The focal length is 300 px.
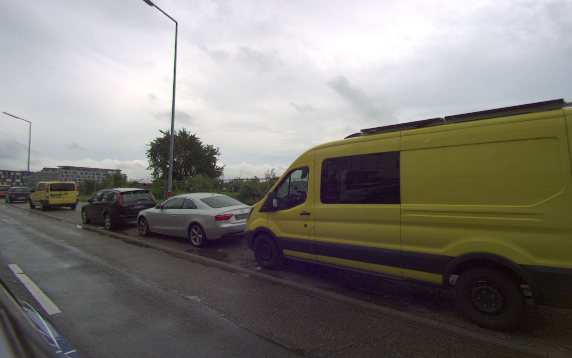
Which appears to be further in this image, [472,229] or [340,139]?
[340,139]

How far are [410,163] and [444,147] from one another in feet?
1.47

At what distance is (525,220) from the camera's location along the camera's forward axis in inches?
125

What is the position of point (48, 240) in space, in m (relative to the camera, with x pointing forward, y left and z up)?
(8.38, 6.57, -1.71)

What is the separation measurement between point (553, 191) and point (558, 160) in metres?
0.31

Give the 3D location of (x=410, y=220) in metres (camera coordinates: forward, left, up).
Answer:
(3.98, -1.72, -0.55)

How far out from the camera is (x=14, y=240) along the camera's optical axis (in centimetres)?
834

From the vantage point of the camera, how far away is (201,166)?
49343 millimetres

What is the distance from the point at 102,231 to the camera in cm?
1089

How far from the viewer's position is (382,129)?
4.48 m

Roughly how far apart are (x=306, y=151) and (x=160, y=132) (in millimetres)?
51095

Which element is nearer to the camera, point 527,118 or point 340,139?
point 527,118

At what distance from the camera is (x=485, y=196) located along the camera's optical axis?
3.43 meters

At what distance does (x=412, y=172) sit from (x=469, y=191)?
2.27 ft

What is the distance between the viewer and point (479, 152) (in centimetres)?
348

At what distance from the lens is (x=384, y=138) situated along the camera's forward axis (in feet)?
14.0

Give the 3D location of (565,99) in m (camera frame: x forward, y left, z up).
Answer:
(3.11, -2.97, 0.80)

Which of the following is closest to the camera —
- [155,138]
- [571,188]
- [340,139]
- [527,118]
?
[571,188]

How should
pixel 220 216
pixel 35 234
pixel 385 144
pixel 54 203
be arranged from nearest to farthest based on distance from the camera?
pixel 385 144
pixel 220 216
pixel 35 234
pixel 54 203

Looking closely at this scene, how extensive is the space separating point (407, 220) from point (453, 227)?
542 millimetres

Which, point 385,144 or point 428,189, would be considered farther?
point 385,144

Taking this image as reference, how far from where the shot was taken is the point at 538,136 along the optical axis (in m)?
3.16

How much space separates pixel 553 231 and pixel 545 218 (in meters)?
0.14
